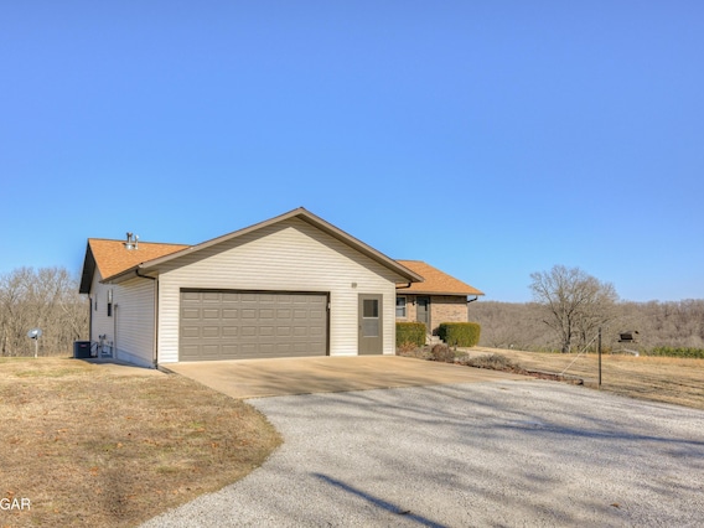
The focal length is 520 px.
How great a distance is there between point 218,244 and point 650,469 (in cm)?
1212

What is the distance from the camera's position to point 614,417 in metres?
8.49

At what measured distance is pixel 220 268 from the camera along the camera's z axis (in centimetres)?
1525

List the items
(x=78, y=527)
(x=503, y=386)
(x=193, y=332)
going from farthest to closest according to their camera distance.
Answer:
(x=193, y=332)
(x=503, y=386)
(x=78, y=527)

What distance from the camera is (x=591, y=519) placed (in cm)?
427

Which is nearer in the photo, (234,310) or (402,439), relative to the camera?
(402,439)

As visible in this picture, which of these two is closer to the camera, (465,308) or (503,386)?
(503,386)

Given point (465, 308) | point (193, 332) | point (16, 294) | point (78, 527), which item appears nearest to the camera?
point (78, 527)

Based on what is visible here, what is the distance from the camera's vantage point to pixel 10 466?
17.0 feet

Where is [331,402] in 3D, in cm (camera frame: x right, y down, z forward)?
(-36, 242, 913)

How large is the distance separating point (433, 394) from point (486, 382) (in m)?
2.18

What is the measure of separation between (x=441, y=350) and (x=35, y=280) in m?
32.3

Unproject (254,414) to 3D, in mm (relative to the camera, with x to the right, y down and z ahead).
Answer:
(-1493, 2309, 7941)

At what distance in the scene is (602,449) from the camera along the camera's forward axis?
21.6 ft

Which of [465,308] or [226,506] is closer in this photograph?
[226,506]

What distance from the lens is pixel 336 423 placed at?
757 cm

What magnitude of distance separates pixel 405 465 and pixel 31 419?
550 centimetres

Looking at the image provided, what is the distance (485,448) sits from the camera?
644 cm

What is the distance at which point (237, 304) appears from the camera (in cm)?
1552

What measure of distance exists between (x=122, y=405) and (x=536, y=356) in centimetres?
1897

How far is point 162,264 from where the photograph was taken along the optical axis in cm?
1423

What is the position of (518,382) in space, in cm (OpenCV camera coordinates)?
(377, 268, 1193)

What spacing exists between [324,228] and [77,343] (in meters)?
11.9
